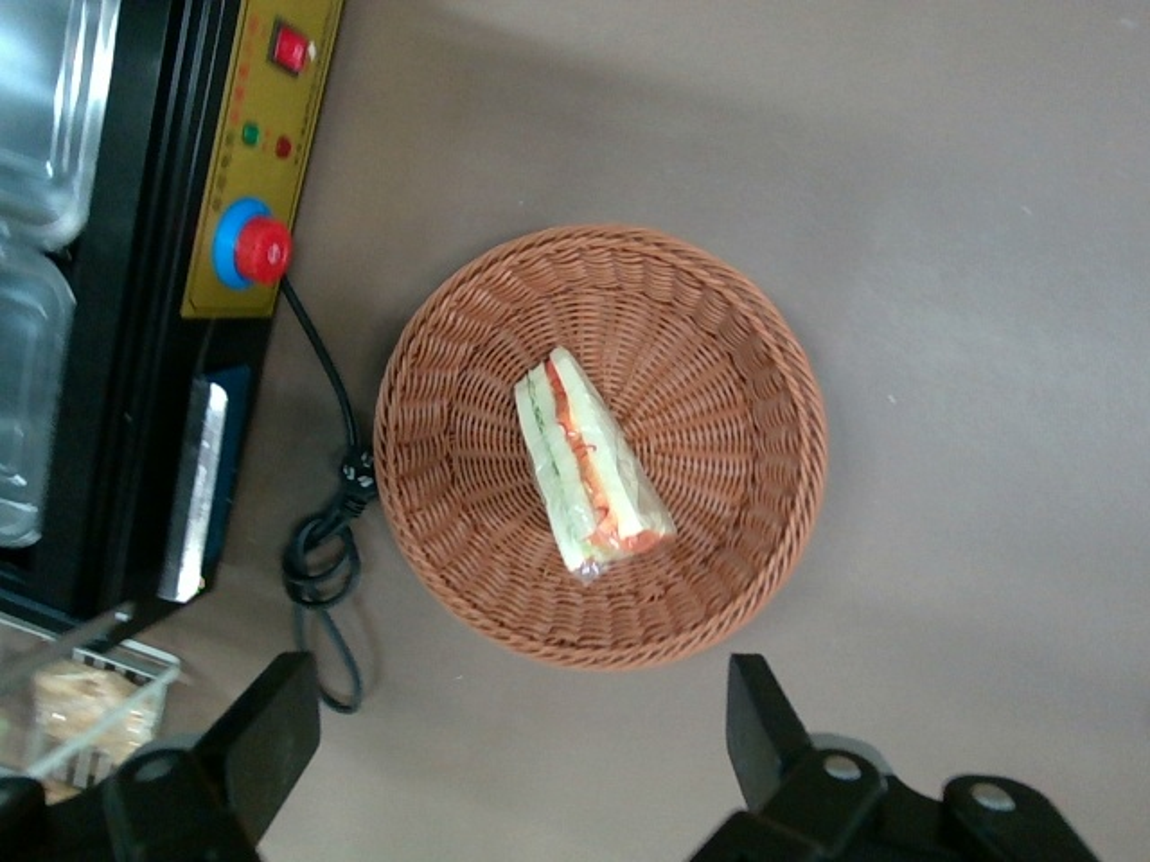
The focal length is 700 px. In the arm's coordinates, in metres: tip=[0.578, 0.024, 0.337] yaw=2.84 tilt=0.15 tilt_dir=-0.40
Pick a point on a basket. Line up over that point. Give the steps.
Basket: pixel (696, 363)
Spot straight below the gripper: (620, 467)
Gap right in the picture ≈ 0.043 m
Gap up in the picture ≈ 0.056 m
Picture right, in the arm's axes = (cos(yaw), sin(yaw)) = (cos(2.84), sin(2.84)) = (-0.955, 0.297)
Picture up, in the arm's axes = (-sin(yaw), cos(yaw)) = (-0.297, -0.955)
Move = gap right · picture right + gap up · picture up = 0.043 · (-0.955, 0.297) + 0.056 · (-0.297, -0.955) = (-0.058, -0.041) m
New position = tip + move = (0.578, 0.024) + (-0.058, -0.041) = (0.520, -0.017) m
Length of the move = √((-0.058)² + (-0.041)²) = 0.071 m
Lined up before the move (within 0.02 m)? 0.071 ≥ 0.02, so no
